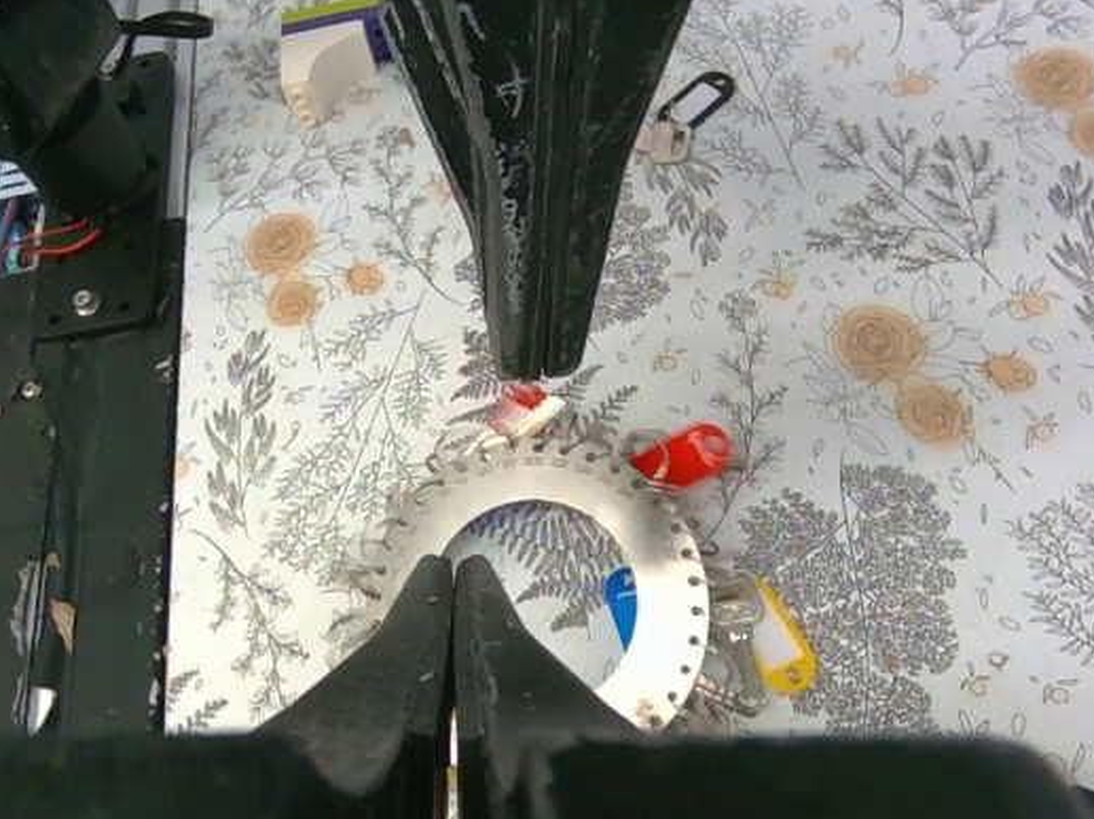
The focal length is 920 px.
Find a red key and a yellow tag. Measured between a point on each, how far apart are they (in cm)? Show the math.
Red key: pixel (690, 453), depth ≈ 39.9 cm
Yellow tag: pixel (777, 644), depth ≈ 36.5 cm
Gap across the image ≈ 8.1 cm
Depth gap = 39.9 - 36.5 = 3.4 cm
Total distance = sqrt(gap across the image^2 + depth gap^2) = sqrt(8.1^2 + 3.4^2) = 8.8 cm
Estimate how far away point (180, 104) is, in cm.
55.3
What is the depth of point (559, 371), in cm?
16.0
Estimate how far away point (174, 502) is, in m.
0.44
